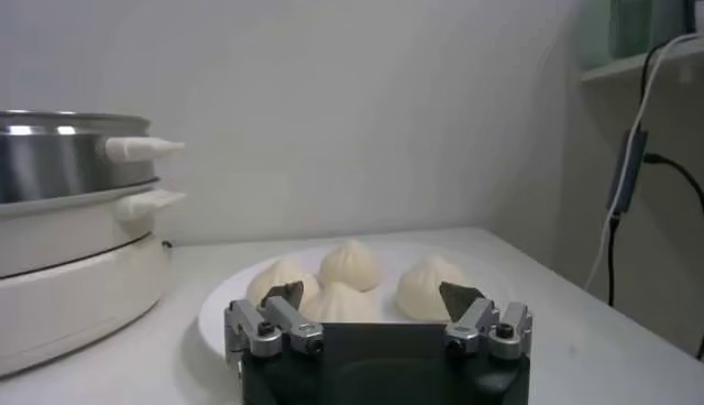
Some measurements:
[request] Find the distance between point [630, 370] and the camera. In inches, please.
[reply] ~11.5 inches
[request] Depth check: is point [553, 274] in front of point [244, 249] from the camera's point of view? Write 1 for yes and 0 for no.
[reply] 1
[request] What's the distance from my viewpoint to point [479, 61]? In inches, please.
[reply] ~27.3 inches
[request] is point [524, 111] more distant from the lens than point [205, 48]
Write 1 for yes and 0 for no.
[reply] 1
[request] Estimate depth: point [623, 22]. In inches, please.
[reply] ~27.0 inches
